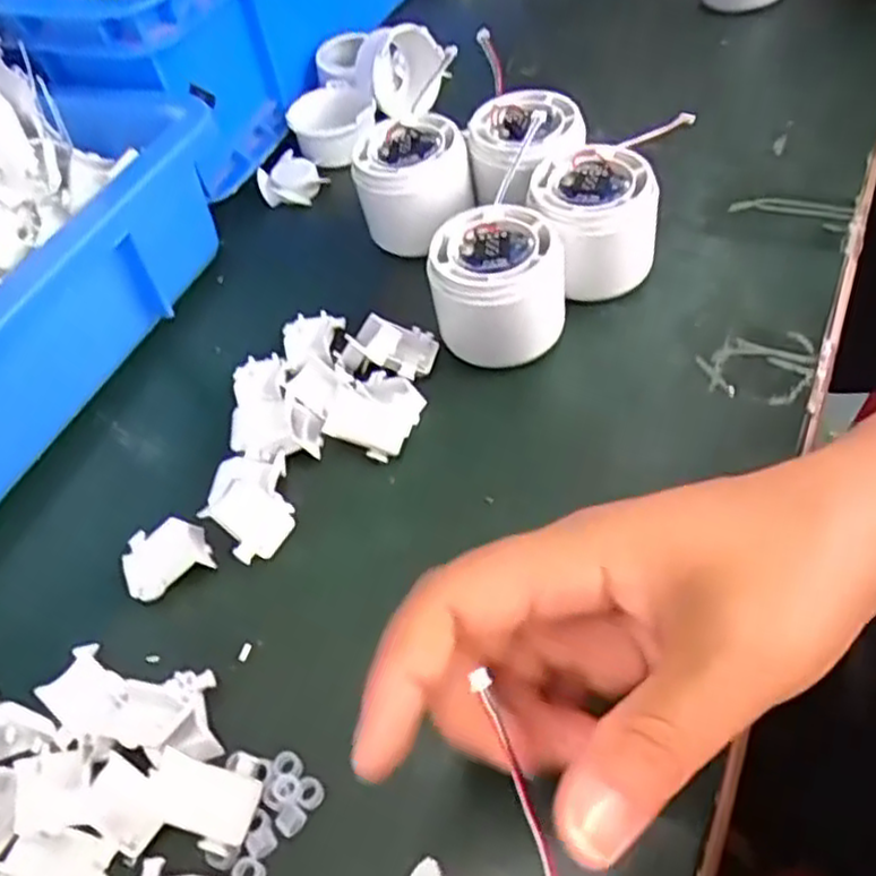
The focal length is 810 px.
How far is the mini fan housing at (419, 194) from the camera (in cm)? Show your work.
Edges: (420, 116), (420, 257)
Physical size: about 7.2 cm
Apparent size = 257 - 116 = 141 px
Distance = focal length * physical size / apparent size = 810 * 7.2 / 141 = 41.4 cm
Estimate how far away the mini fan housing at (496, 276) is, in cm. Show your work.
Edges: (495, 204), (495, 368)
Physical size: about 7.4 cm
Apparent size = 368 - 204 = 164 px
Distance = focal length * physical size / apparent size = 810 * 7.4 / 164 = 36.5 cm
